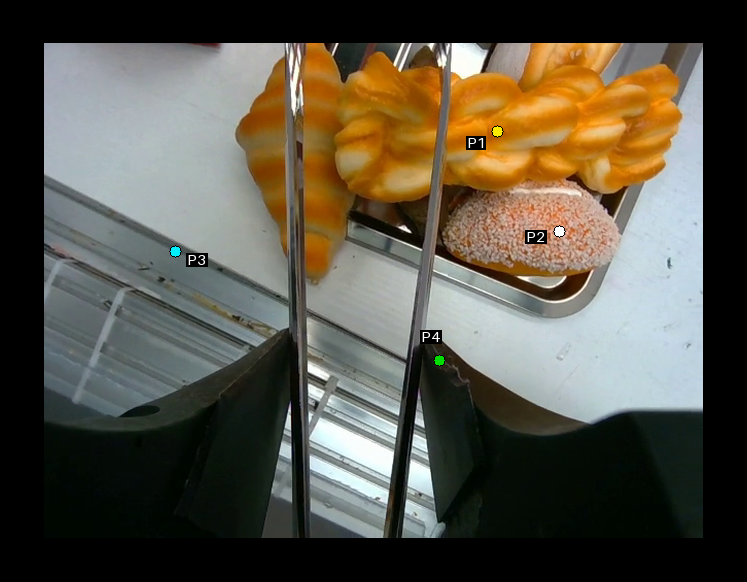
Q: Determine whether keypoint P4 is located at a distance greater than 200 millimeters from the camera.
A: no
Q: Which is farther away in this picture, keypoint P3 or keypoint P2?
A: keypoint P3
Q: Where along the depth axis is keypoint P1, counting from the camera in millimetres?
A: 214 millimeters
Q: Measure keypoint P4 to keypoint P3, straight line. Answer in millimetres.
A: 257 millimeters
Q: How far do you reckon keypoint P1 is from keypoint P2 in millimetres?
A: 69 millimeters
